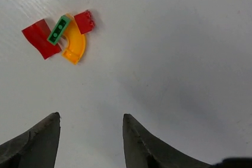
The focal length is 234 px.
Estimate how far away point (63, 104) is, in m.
0.24
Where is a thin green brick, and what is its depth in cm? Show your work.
Pixel: (59, 29)
Endpoints: (51, 43), (67, 16)
Size in pixels = √((67 - 51)² + (43 - 16)²) = 31 px
Real size ≈ 2.6 cm
Distance = focal length · real size / size in pixels = 234 · 2.6 / 31 = 19.6 cm
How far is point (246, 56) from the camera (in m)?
0.20
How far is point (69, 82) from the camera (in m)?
0.23
